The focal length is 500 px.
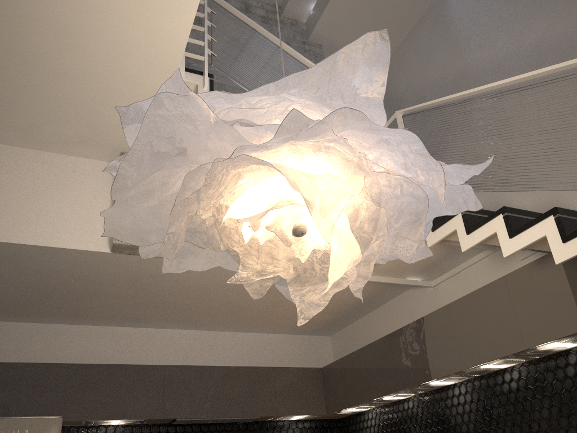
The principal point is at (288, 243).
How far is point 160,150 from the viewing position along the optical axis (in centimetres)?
119

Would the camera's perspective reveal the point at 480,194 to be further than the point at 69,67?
Yes

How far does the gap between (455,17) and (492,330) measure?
312cm

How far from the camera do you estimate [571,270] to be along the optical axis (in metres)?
3.11

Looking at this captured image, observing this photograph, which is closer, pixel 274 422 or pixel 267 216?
pixel 267 216

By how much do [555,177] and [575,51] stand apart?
1658 mm

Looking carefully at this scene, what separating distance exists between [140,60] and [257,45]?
3.42 ft

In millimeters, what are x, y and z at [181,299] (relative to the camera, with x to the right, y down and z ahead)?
(-1037, 532, 4818)

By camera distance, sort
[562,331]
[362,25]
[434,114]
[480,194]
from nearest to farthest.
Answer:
[562,331] < [434,114] < [480,194] < [362,25]

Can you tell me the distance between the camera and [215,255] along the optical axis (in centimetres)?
179

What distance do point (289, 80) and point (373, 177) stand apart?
509 mm

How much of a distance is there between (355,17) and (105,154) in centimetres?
307

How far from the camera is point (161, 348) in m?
5.52

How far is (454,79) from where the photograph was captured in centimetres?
478

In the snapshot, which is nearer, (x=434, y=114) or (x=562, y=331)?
(x=562, y=331)

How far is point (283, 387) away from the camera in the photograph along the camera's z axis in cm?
552

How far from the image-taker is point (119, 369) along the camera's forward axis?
492cm

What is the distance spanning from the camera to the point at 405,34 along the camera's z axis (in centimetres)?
560

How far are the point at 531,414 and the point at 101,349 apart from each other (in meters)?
4.09

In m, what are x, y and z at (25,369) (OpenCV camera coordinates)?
(-2.42, 1.16, 4.59)

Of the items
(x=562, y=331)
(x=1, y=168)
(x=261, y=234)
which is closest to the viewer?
(x=261, y=234)

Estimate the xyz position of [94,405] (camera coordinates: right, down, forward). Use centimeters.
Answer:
(-183, 152, 469)

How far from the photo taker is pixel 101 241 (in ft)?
12.5
